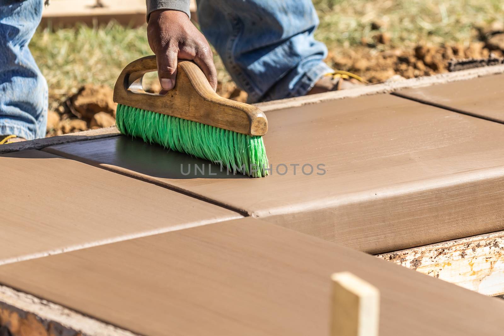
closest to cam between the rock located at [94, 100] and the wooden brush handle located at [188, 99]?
the wooden brush handle

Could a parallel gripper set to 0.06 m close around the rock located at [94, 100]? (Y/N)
N

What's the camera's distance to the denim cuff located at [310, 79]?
~2.33 m

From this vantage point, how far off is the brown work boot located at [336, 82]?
~2.29 m

